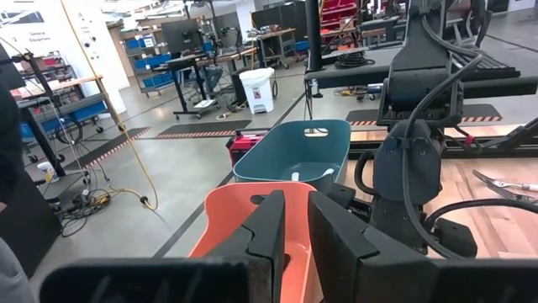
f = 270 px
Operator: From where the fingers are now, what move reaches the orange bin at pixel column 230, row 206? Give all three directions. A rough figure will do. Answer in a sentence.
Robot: The move is 80 millimeters left, 183 millimeters down and 303 millimeters forward.
